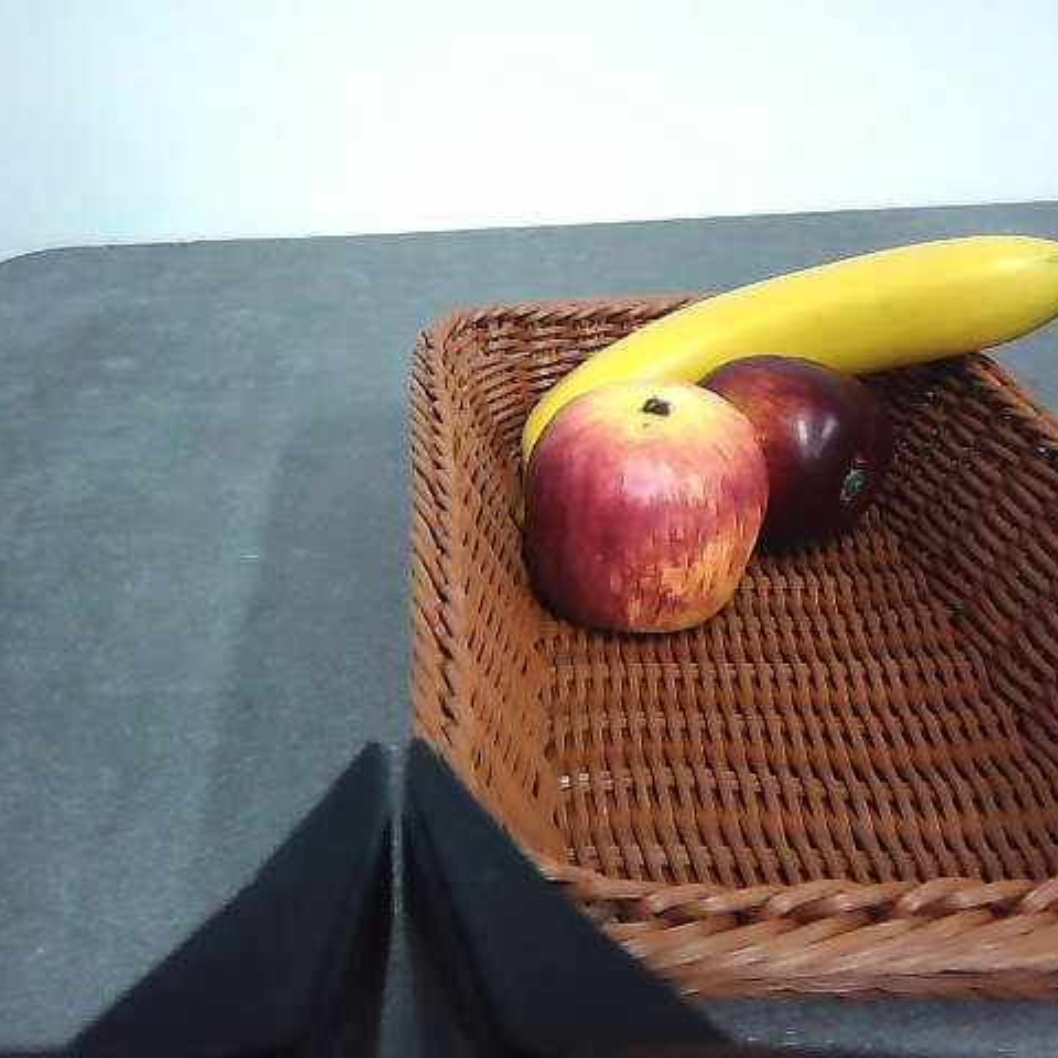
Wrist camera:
Looking at the apple at (642,479), how wide is it in mm? I'd put it at 67 mm.
